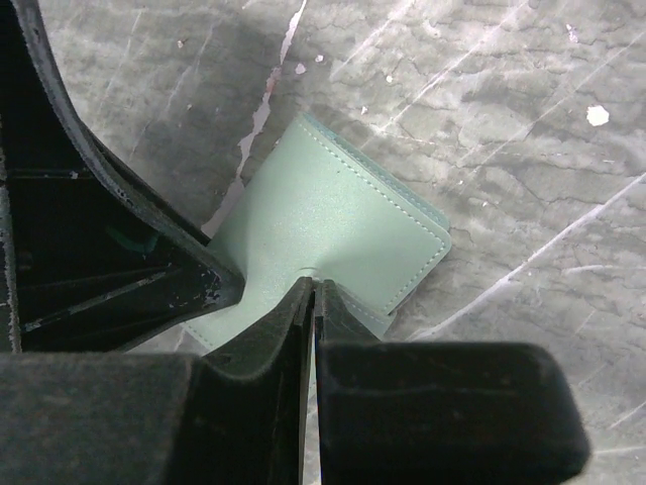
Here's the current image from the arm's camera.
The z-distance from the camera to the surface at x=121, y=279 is 11.7 centimetres.
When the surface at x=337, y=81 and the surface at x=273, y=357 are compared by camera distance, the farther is the surface at x=337, y=81.
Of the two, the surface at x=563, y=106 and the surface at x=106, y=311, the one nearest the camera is the surface at x=106, y=311.
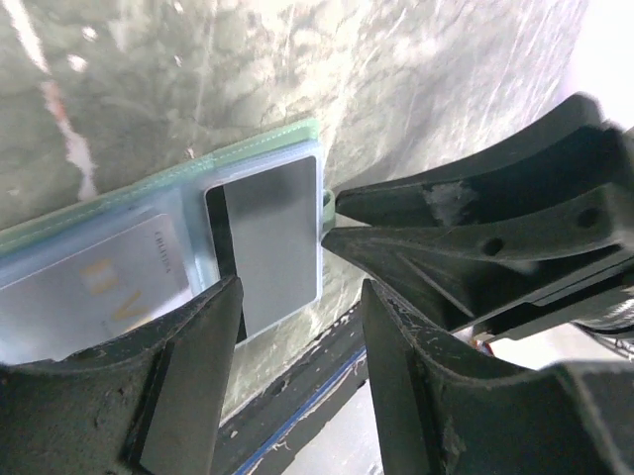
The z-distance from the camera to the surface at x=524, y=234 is 14.3 centimetres.
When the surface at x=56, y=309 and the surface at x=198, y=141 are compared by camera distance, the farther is the surface at x=198, y=141.
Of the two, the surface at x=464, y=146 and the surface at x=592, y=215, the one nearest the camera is the surface at x=592, y=215.
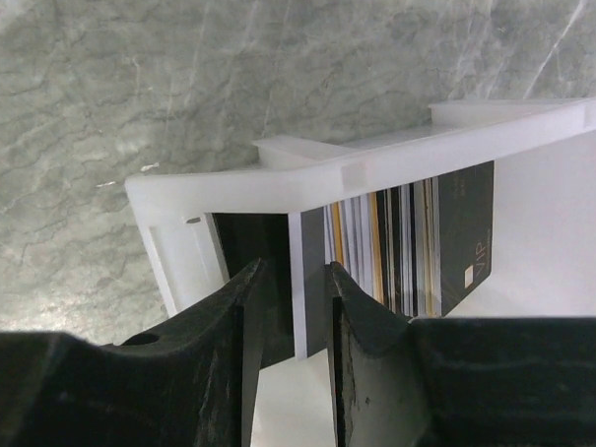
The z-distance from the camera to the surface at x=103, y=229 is 15.4 centimetres.
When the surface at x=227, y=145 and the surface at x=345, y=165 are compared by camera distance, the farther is the surface at x=227, y=145.
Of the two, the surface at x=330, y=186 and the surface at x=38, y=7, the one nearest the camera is the surface at x=330, y=186.
